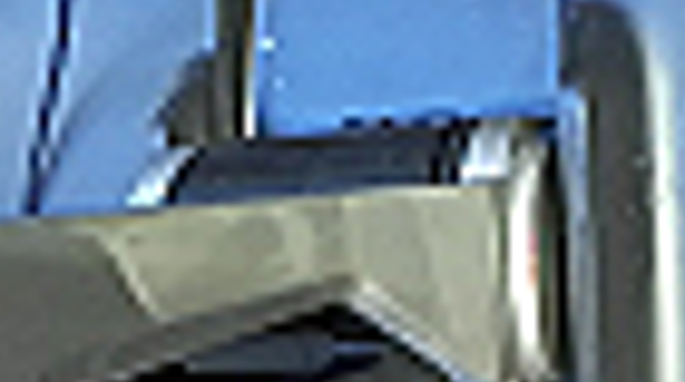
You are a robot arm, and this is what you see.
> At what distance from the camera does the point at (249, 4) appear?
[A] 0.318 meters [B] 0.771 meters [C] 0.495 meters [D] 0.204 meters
C
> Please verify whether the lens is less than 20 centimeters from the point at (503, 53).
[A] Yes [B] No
B
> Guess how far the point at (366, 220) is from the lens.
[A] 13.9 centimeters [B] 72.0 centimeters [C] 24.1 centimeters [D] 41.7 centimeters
C
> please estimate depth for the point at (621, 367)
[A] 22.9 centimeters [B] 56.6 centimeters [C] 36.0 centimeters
C
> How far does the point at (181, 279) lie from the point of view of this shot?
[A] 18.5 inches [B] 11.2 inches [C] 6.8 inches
C
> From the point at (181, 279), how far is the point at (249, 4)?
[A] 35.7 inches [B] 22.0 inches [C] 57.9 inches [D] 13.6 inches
D
